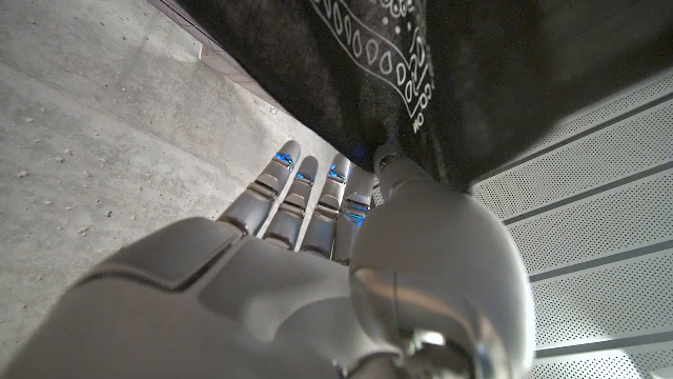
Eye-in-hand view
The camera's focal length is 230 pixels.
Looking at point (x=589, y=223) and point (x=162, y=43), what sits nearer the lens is point (x=162, y=43).
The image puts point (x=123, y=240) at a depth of 371 mm.
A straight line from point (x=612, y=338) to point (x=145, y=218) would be 1218 mm long.
